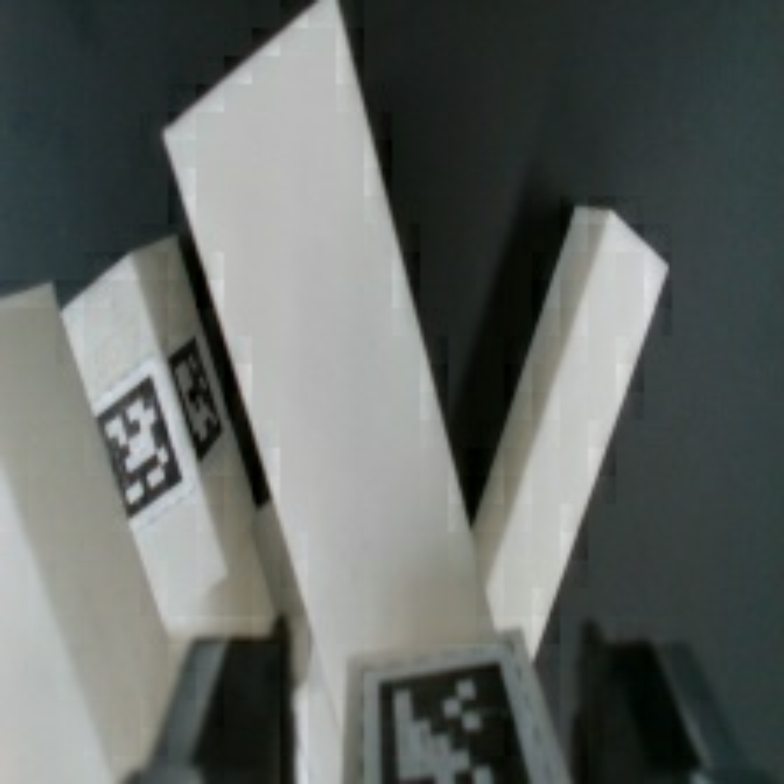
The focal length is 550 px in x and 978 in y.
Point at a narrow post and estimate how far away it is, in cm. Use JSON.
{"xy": [579, 421], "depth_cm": 16.7}
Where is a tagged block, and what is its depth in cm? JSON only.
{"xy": [148, 439], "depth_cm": 13.3}
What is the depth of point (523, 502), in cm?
17.0
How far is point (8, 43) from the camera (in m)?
0.178
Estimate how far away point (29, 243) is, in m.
0.185
